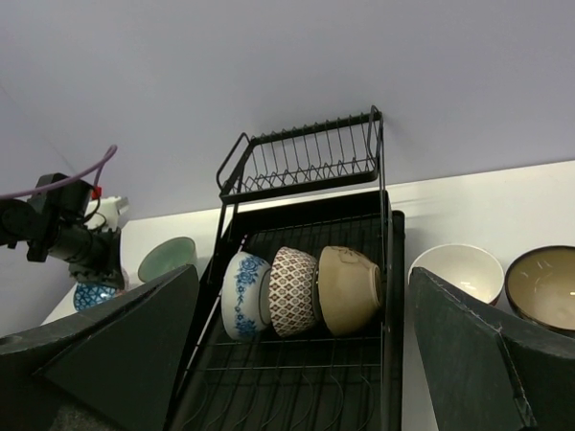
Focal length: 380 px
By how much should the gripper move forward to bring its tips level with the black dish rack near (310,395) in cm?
About 5.5 cm
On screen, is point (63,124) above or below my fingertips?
Above
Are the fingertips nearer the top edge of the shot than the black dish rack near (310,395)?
Yes
